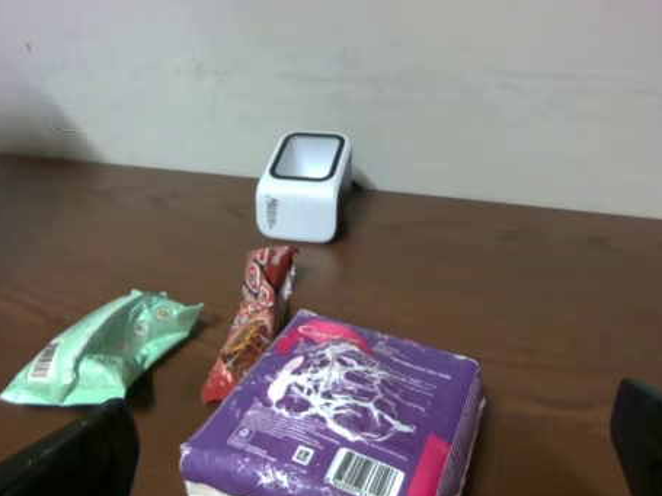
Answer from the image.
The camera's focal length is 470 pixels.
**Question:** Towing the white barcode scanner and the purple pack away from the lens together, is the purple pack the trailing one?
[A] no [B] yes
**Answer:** [B] yes

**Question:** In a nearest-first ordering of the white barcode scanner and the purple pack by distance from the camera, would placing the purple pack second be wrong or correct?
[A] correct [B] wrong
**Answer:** [B] wrong

